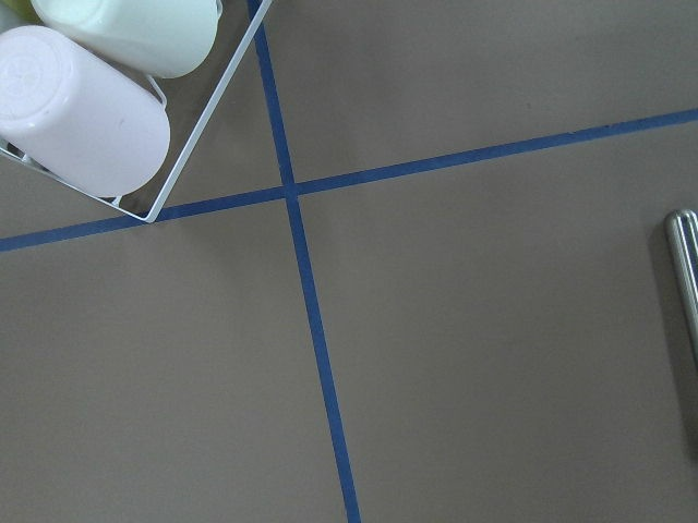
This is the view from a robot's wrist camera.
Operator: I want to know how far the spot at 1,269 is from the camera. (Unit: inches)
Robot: 15.3 in.
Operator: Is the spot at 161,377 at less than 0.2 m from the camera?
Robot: No.
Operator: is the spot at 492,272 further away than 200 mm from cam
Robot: Yes.
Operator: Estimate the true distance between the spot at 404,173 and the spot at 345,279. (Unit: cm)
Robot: 9.7 cm.
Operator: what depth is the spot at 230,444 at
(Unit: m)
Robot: 0.387 m.
